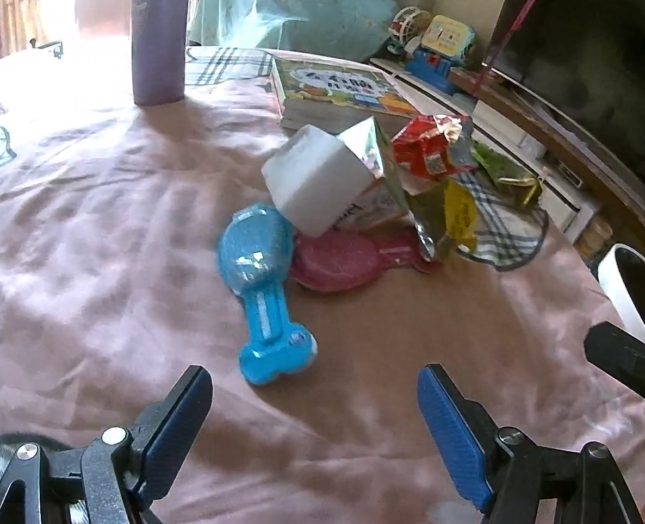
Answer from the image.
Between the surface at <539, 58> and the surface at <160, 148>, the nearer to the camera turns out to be the surface at <160, 148>.
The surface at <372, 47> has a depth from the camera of 141 cm.
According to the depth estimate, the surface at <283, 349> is 14 cm from the camera.
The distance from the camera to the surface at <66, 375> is 12 cm.
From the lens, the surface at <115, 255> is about 17 cm away.
